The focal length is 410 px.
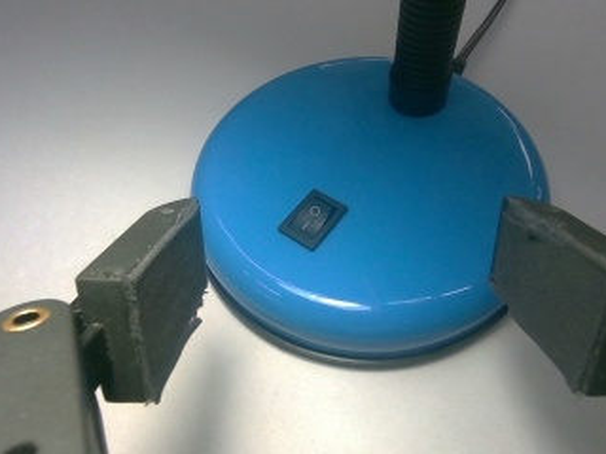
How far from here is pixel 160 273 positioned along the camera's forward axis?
7.6 cm

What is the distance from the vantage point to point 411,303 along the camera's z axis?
126 mm

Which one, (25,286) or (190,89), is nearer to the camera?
(25,286)

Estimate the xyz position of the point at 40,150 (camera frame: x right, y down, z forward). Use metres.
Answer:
(-0.129, -0.038, 0.207)

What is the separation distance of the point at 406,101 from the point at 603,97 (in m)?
0.116

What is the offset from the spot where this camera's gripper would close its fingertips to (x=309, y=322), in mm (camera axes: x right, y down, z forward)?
(-11, 24, 18)

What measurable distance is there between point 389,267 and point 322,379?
4.3cm

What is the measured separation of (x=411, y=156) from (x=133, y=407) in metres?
0.131

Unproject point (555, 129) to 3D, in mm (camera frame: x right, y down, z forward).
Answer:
(120, -46, 189)

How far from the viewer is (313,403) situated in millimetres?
133

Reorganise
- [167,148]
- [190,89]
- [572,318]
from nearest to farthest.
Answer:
1. [572,318]
2. [167,148]
3. [190,89]

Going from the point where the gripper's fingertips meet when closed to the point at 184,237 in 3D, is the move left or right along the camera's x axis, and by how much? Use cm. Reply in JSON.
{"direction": "left", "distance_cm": 3.8}

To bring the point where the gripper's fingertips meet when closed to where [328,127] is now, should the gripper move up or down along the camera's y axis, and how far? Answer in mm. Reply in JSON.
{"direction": "up", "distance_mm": 46}

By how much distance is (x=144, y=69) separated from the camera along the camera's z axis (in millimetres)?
238

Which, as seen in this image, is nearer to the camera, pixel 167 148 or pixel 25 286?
pixel 25 286

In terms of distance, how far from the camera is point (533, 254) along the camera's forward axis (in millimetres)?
84

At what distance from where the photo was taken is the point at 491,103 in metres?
0.166

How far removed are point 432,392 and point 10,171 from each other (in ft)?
0.689

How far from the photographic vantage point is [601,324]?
0.068 meters

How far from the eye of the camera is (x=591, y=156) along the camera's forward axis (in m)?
0.179

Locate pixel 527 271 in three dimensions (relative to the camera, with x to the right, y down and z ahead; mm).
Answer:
(48, 10, 86)

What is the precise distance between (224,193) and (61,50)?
18.4cm

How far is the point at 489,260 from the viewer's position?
0.130 meters

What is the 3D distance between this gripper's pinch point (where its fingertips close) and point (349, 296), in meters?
0.022

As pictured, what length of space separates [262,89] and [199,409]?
129 mm

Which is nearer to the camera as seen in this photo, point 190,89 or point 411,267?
point 411,267

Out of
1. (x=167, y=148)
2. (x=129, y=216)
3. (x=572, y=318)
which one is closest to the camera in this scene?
(x=572, y=318)
